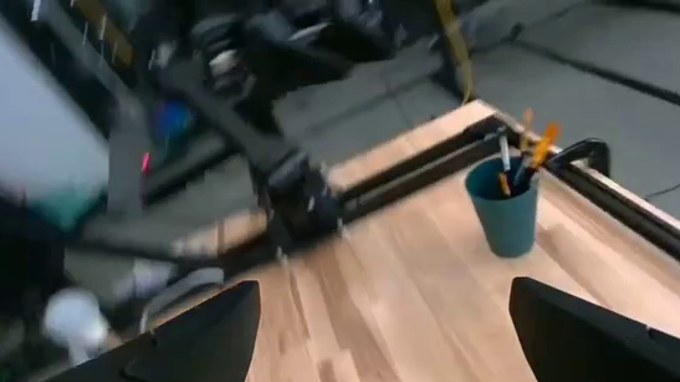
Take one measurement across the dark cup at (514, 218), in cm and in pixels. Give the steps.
Physical span ≈ 12.2 cm
Endpoints: (491, 159), (528, 252)
Apparent span = √((528 - 491)² + (252 - 159)²) = 100 px
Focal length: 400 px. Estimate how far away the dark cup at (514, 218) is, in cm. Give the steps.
Distance = focal length × physical span / apparent span = 400 × 12.2 / 100 = 48.8 cm
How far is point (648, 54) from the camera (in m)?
2.264
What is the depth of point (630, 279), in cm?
42.7
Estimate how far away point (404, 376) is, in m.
0.439
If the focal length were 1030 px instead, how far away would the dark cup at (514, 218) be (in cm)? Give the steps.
Distance = focal length × physical span / apparent span = 1030 × 12.2 / 100 = 125.7 cm
